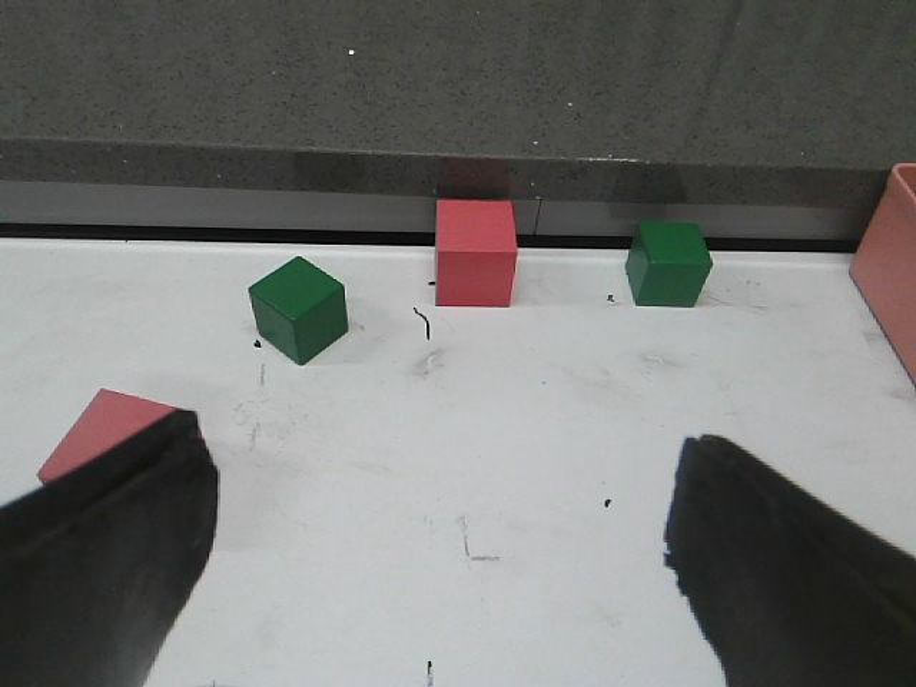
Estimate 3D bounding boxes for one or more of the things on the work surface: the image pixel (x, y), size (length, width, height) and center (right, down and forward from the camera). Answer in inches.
1. green cube: [301, 309], [2.0, 2.0, 1.9], [-4.5, -0.7, 19.9] in
2. red cube: [477, 249], [2.3, 2.2, 2.4], [0.5, -2.6, 21.5] in

